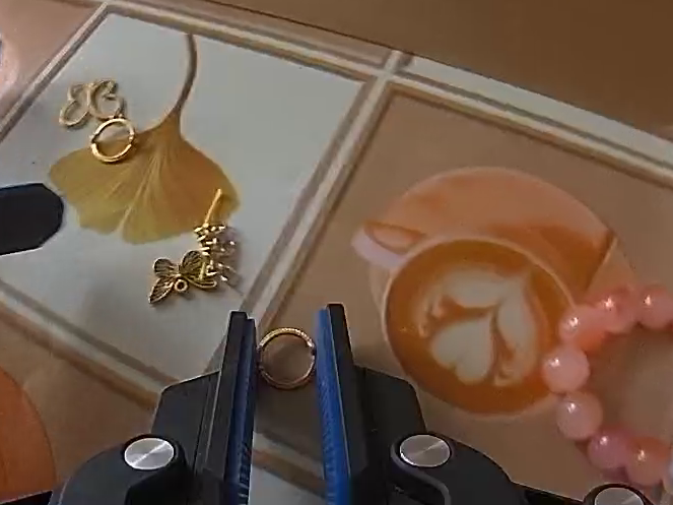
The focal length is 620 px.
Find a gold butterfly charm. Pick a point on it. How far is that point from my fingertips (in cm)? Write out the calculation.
Where the fingertips would meet: at (301, 354), depth ≈ 12.9 cm
Gold butterfly charm: at (196, 273), depth ≈ 13.8 cm
Forward = object depth - fingertip depth = 13.8 - 12.9 = 0.9 cm
Right of the fingertips ≈ -2.4 cm
Down from the fingertips ≈ -1.6 cm
Distance = √(forward² + right² + down²) = √(0.9² + (-2.4)² + (-1.6)²) = 3.0 cm
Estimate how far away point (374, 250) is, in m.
0.14
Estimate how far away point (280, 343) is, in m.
0.13
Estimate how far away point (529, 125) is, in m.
0.15
